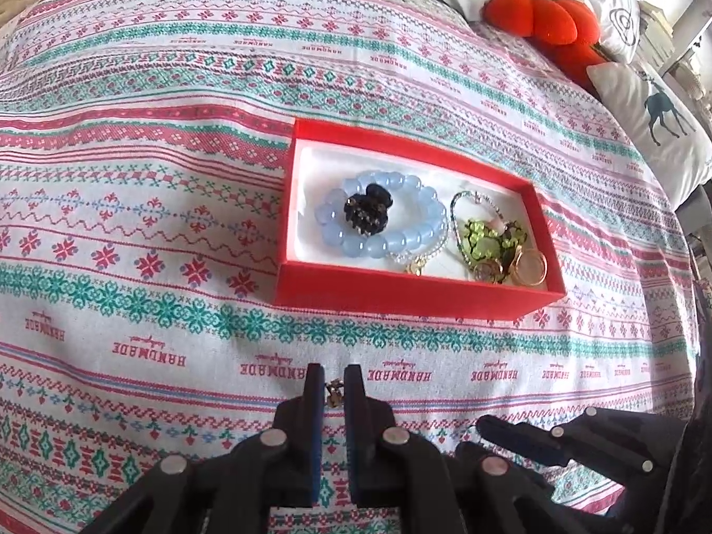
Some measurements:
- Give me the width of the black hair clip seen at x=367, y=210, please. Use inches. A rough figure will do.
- 1 in
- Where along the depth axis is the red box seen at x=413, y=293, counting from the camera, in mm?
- 160 mm
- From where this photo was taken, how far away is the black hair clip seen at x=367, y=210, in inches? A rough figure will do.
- 6 in
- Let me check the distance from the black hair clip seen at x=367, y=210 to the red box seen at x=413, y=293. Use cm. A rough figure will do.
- 5 cm
